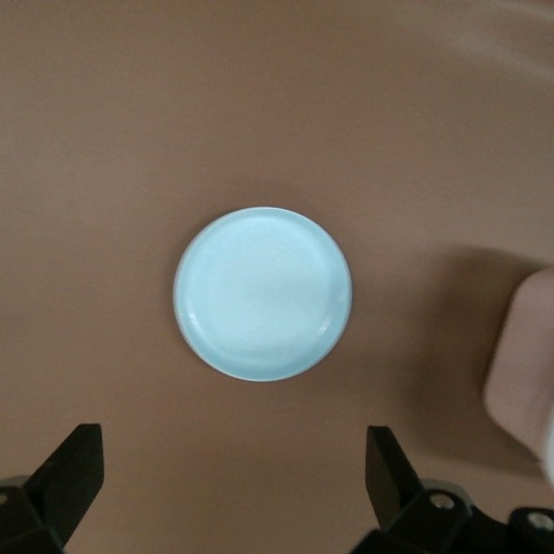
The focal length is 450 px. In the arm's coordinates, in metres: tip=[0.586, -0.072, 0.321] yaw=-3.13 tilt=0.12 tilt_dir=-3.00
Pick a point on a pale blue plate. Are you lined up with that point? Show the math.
Pale blue plate: pixel (262, 283)
Going straight down, the gripper lands at: (217, 319)
Gap right in the picture: about 0.050 m
Gap up in the picture: about 0.037 m
Picture right, in the arm's axes = (cos(yaw), sin(yaw)) = (cos(-3.13), sin(-3.13)) = (-1.000, -0.012)
Picture up, in the arm's axes = (-sin(yaw), cos(yaw)) = (0.012, -1.000)
Move = gap right * picture right + gap up * picture up = 0.050 * (-1.000, -0.012) + 0.037 * (0.012, -1.000) = (-0.050, -0.038) m
Target = tip + move = (0.586, -0.072) + (-0.050, -0.038) = (0.536, -0.110) m
Distance to move = sqrt((-0.050)^2 + (-0.038)^2) = 0.063 m
Lined up (within 0.02 m)? 0.063 >= 0.02, so no
